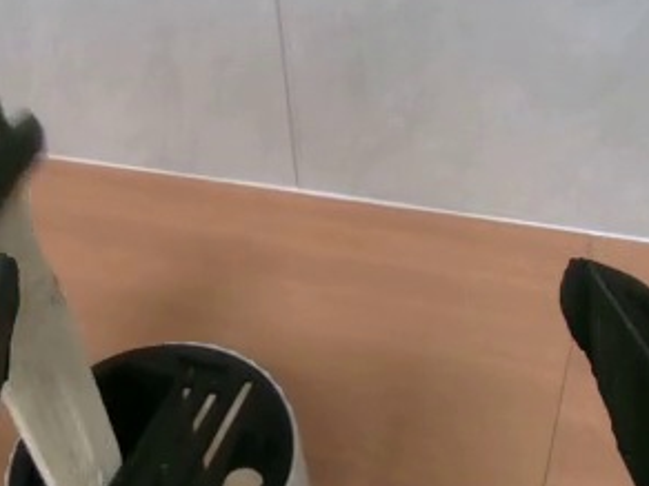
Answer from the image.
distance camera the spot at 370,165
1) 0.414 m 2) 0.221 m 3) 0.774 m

3

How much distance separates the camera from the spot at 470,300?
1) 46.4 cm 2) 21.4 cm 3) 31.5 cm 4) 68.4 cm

4

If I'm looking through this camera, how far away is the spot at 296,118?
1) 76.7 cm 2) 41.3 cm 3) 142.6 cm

1

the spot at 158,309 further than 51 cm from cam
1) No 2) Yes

2

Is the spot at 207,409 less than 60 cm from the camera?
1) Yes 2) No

1

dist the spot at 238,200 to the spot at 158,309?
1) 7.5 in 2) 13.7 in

1

